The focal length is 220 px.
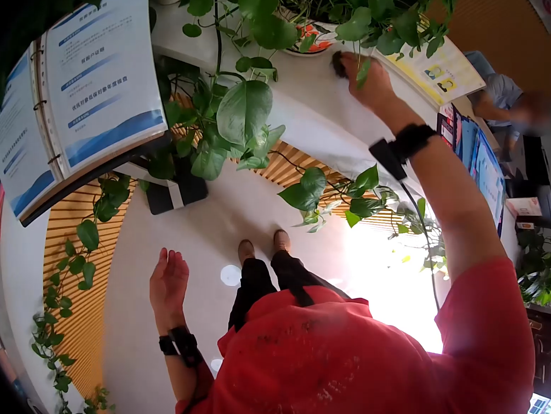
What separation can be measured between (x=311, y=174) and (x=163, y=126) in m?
0.414

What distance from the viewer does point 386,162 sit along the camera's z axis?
0.283 meters

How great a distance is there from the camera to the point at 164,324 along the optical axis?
0.991ft

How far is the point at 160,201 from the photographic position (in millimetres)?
1059

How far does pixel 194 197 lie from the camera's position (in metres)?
1.106

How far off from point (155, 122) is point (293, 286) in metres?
0.383

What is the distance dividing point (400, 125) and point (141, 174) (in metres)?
1.207

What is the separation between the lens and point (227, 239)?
3.800 ft

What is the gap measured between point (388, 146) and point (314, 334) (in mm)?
264

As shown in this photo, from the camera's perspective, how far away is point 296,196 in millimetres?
643

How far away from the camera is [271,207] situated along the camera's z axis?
1.207 m

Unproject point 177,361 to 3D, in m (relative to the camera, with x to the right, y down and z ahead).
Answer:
(-0.165, 0.247, 0.261)

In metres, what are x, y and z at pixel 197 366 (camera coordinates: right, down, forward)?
(-0.131, 0.252, 0.264)

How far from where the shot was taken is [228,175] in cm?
114.9

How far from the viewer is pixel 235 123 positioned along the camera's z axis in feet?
0.882

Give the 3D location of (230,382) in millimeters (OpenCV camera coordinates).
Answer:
(-52, 183, 170)
